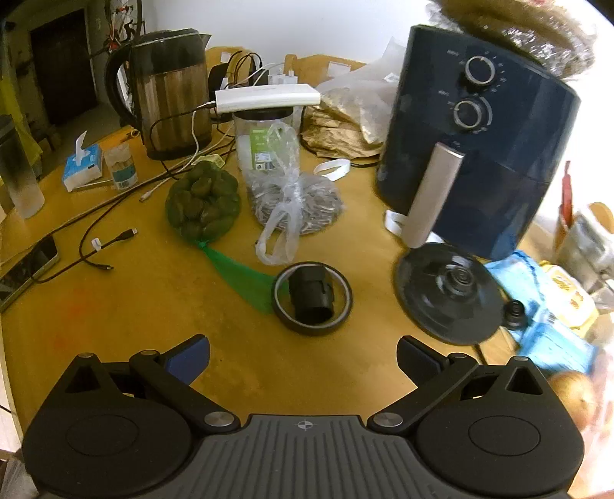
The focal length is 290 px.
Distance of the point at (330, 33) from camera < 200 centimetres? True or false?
true
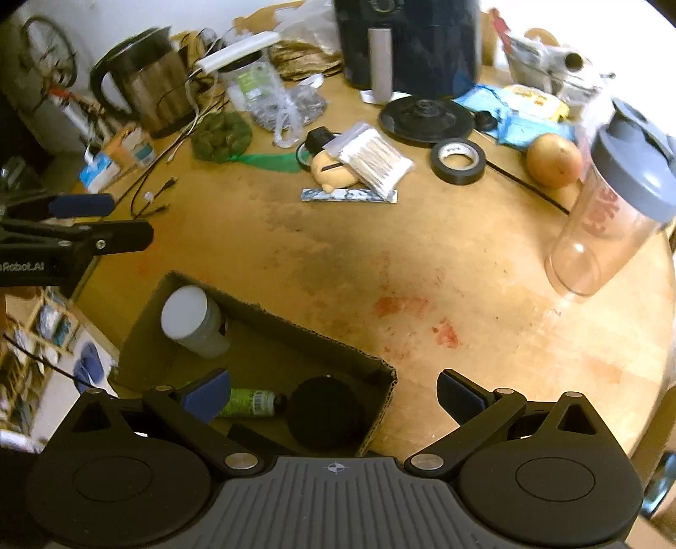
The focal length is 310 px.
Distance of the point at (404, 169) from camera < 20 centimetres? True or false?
false
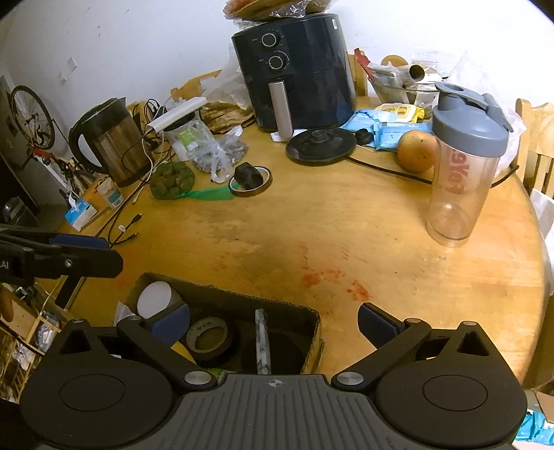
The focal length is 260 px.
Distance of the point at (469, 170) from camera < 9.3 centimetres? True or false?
false
